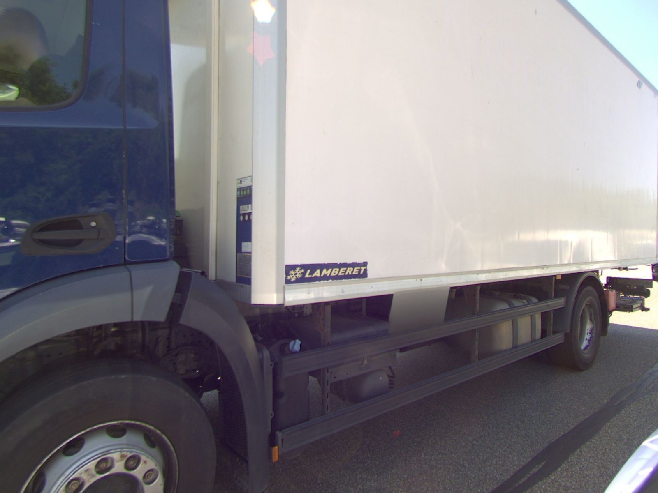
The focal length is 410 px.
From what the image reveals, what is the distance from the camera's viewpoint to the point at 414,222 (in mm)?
2717

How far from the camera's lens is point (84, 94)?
1.83m

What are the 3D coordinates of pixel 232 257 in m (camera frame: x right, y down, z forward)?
(-0.57, 0.06, 2.43)

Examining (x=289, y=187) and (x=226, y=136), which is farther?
(x=226, y=136)

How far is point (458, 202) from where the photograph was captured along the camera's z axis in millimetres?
3009

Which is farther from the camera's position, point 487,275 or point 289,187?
point 487,275

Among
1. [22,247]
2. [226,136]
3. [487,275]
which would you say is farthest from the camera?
[487,275]

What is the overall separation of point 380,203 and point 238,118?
0.99 metres

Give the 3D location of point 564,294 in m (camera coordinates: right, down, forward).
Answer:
(2.67, 0.52, 4.63)

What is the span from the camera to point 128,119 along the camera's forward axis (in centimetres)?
168

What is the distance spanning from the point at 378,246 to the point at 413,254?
0.33 m

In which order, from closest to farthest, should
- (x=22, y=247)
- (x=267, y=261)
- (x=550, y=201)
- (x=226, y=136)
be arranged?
(x=22, y=247) → (x=267, y=261) → (x=226, y=136) → (x=550, y=201)

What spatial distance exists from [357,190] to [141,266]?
3.95 feet

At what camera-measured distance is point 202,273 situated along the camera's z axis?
2.62m

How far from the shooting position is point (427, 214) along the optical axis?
279 cm

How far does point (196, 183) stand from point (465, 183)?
2029 millimetres

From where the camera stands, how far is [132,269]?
1647mm

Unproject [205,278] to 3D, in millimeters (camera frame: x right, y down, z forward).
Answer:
(-792, 198, 2624)

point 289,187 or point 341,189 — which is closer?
point 289,187

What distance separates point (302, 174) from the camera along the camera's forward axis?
2.04 meters

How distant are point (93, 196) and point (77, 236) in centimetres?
16

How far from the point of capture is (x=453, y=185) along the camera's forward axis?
2.98 m

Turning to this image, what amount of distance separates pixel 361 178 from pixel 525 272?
2141 mm
